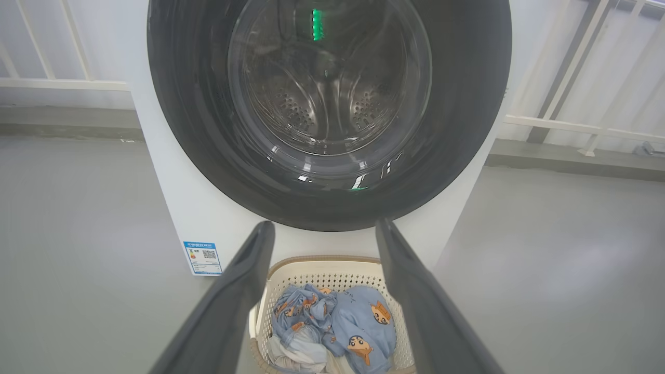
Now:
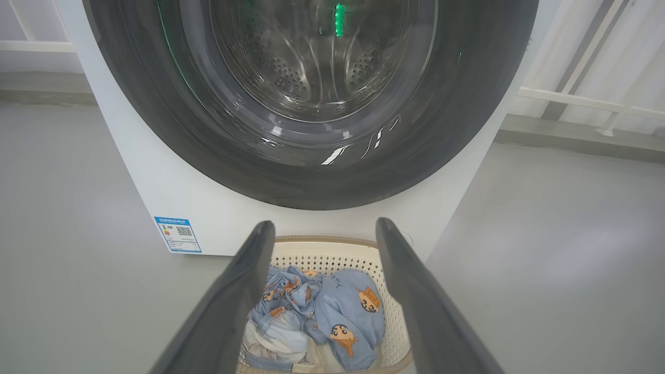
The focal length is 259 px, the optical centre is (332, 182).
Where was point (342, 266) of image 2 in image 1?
[354, 283]
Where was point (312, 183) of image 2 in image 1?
[330, 207]
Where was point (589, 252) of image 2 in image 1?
[579, 265]
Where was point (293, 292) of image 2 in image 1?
[312, 307]
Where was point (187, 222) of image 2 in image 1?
[213, 246]
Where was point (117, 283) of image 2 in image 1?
[143, 305]
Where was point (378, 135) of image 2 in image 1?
[388, 165]
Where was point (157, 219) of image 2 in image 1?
[185, 244]
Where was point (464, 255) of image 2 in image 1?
[464, 271]
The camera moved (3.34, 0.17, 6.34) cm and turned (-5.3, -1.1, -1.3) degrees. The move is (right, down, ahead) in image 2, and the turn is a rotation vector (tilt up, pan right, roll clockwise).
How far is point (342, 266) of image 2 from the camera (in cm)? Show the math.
Match in image 1: (354, 283)
Lens distortion: small
With the camera's turn undone = (354, 283) rotated by (5.3, 1.1, 1.3) degrees = (356, 257)
Parallax in x = 356 - 342 = 14 px
Pixels from centre = 356 - 332 = 24 px
Depth = (focal length · move right - pixels from centre · move ahead) / parallax = (259 · 3.34 - 24 · 6.34) / 14 = (865.06 - 152.16) / 14 = 712.9 / 14 = 50.9 cm
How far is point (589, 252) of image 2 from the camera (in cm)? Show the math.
Match in image 1: (579, 265)
Lens distortion: too large to triangulate
Depth ≈ 68.5 cm
